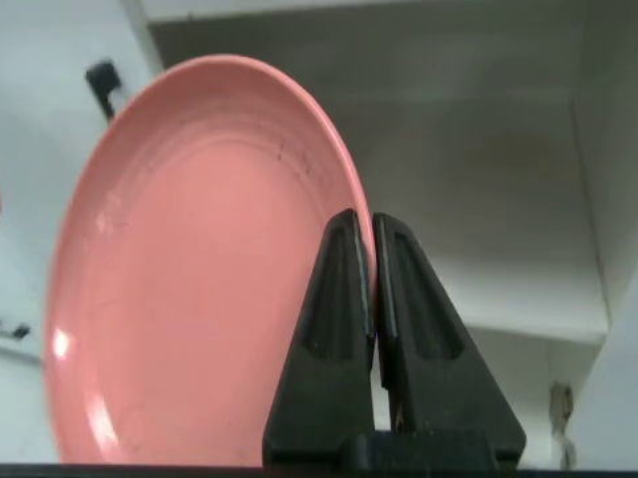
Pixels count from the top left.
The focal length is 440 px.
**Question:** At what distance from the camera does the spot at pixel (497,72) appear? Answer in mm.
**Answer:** 746 millimeters

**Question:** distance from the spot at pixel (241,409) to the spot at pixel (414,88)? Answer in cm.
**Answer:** 76.5 centimeters

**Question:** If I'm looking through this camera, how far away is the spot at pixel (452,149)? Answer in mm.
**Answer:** 699 millimeters

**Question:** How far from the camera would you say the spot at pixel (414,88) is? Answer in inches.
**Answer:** 31.8 inches

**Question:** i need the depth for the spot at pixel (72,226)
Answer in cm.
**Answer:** 20.0 centimeters

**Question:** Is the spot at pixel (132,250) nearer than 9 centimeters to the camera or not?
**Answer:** no

